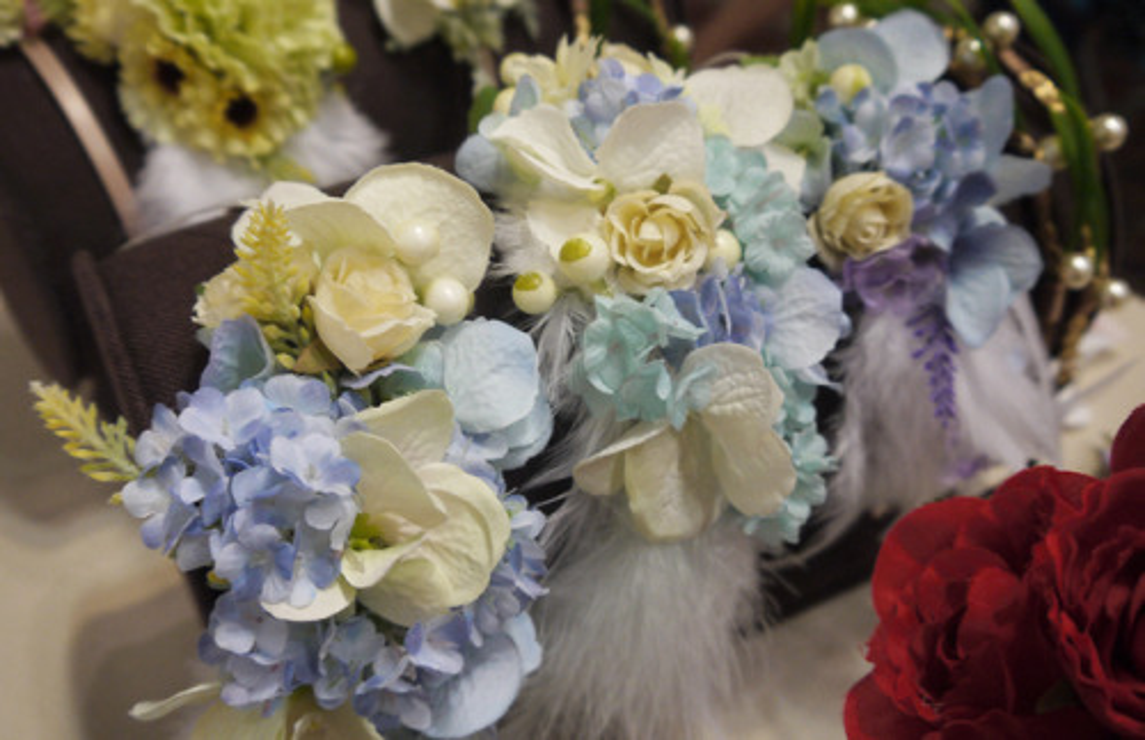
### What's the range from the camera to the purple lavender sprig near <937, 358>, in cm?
The camera is 46.8 centimetres from the purple lavender sprig near <937, 358>.

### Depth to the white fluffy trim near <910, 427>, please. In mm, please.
Approximately 483 millimetres.

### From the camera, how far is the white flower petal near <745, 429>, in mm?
Estimated at 411 millimetres.

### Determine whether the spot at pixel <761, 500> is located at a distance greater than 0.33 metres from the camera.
yes

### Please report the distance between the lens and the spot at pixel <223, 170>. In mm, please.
Around 564 millimetres.

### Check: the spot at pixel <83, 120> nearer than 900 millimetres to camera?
yes

